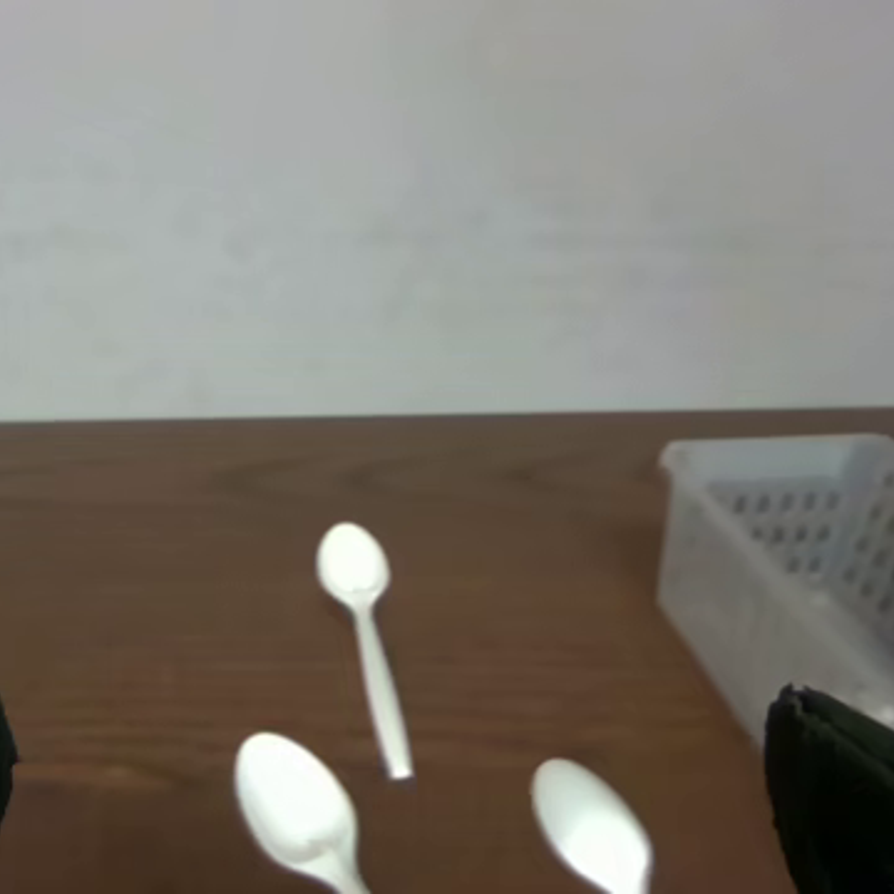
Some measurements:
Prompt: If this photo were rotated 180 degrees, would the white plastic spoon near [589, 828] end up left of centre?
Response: yes

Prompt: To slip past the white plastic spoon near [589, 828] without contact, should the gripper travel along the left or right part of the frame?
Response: left

